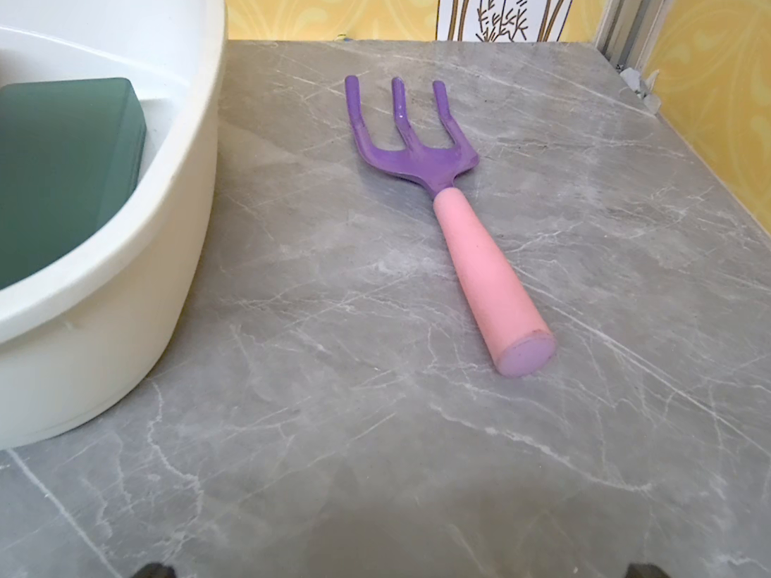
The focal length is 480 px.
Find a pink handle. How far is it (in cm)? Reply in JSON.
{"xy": [516, 335], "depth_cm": 19.1}
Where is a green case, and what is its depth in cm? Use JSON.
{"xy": [41, 177], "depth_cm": 21.9}
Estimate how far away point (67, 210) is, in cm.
20.6
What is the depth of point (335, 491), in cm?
17.2
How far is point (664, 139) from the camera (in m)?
0.338
